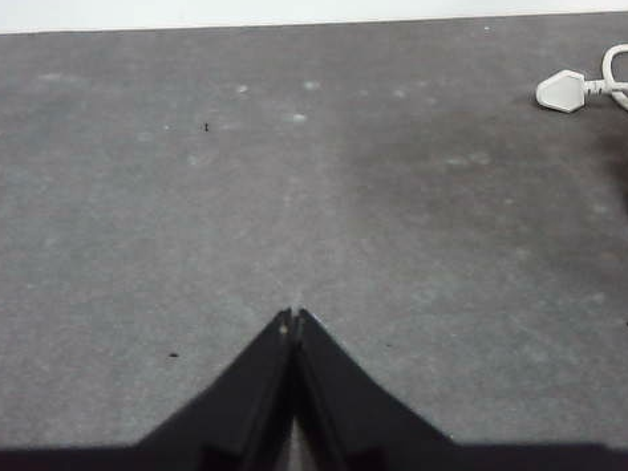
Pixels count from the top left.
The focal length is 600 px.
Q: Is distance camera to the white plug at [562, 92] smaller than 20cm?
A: No
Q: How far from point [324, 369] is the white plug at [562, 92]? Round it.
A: 47cm
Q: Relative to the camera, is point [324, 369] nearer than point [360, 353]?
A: Yes
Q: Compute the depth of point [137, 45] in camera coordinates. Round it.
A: 64cm
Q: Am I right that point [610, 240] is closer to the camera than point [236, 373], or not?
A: No
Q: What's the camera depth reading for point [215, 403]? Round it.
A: 9cm
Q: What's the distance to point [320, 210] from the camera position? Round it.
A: 38cm
